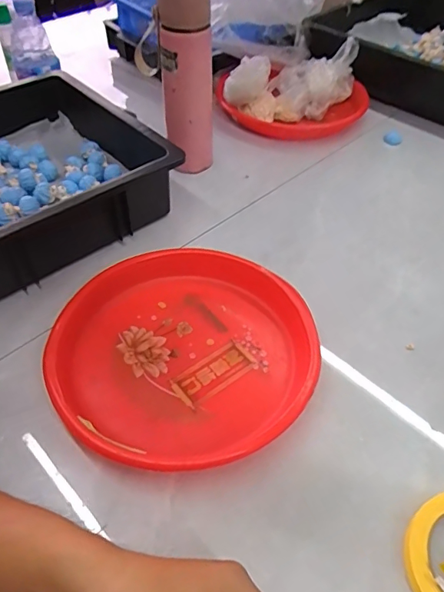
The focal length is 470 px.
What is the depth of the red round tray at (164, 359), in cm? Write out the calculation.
Opposite edges: (42, 359), (321, 359)
Physical size ≈ 27.8 cm
Apparent size = 321 - 42 = 279 px
Distance from the camera = focal length · physical size / apparent size = 470 · 27.8 / 279 = 46.8 cm
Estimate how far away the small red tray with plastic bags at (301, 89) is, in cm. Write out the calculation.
Opposite edges: (220, 107), (359, 82)
Physical size ≈ 24.0 cm
Apparent size = √((359 - 220)² + (107 - 82)²) = 141 px
Distance from the camera = focal length · physical size / apparent size = 470 · 24.0 / 141 = 80.0 cm
